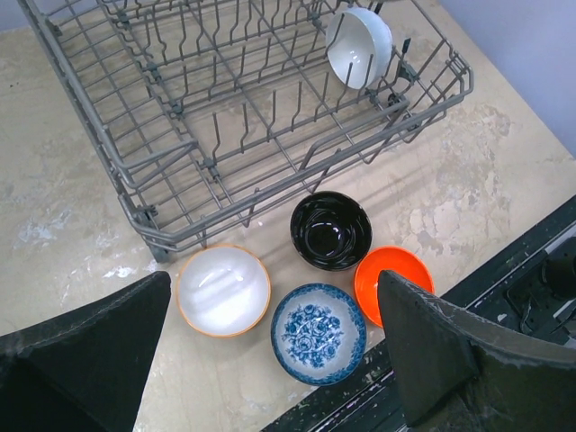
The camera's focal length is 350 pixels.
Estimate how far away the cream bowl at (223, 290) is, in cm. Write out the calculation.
Physical size ≈ 11.0 cm
Edge pixels: (223, 246), (223, 337)
Apparent size = 337 - 246 = 91 px
Distance = focal length * physical size / apparent size = 350 * 11.0 / 91 = 42.3 cm
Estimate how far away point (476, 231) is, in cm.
58.4
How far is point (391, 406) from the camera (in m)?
0.459
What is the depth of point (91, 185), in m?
0.484
